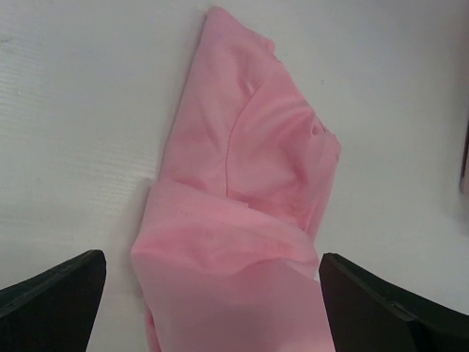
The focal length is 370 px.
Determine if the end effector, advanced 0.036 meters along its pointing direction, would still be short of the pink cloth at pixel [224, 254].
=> Yes.
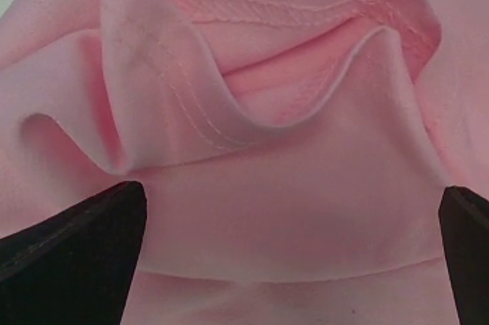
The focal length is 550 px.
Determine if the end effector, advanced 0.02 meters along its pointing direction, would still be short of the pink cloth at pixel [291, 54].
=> Yes.
